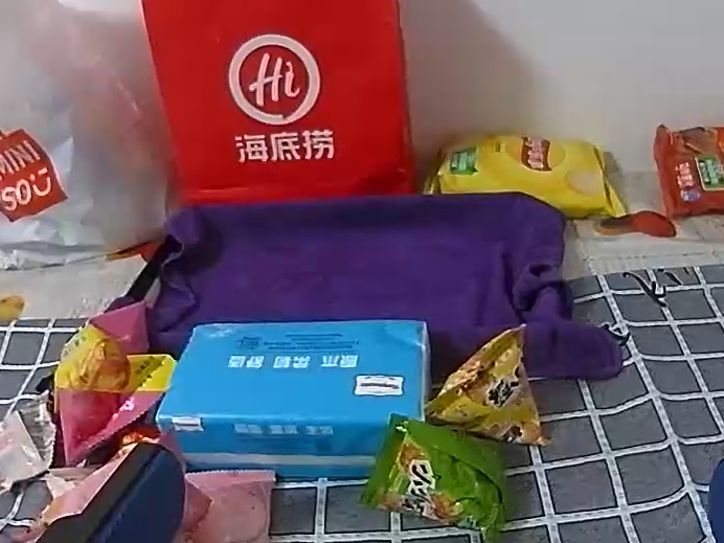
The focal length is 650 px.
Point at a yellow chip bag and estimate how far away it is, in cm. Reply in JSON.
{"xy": [564, 174], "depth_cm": 61.9}
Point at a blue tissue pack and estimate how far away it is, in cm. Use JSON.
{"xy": [302, 400], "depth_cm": 34.4}
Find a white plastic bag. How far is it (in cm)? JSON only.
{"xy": [41, 144], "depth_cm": 51.1}
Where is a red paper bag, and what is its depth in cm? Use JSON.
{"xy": [278, 50], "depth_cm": 52.4}
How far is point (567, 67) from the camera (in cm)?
64.8
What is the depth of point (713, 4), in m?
0.605
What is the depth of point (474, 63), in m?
0.643
